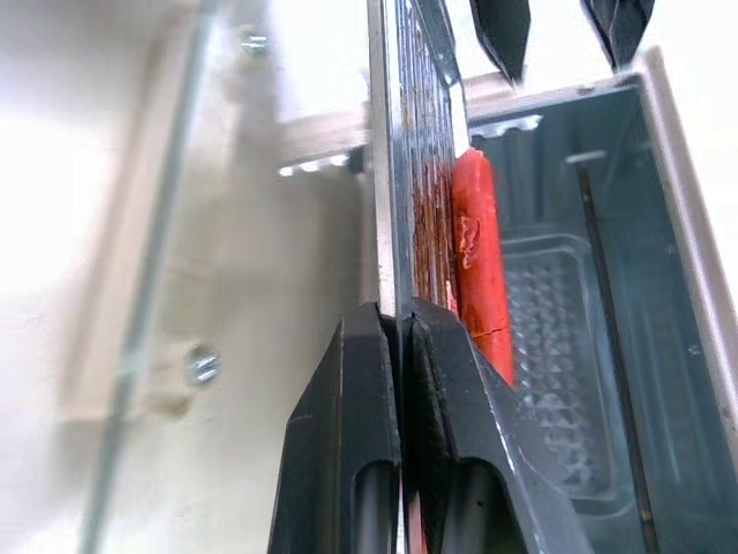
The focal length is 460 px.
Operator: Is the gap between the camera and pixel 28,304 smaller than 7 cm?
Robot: No.
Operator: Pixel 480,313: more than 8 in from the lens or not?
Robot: No.
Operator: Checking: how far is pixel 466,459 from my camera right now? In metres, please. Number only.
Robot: 0.056
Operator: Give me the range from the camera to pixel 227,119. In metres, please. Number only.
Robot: 0.220
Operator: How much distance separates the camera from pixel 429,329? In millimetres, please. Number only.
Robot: 74
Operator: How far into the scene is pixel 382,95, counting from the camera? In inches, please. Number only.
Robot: 3.5
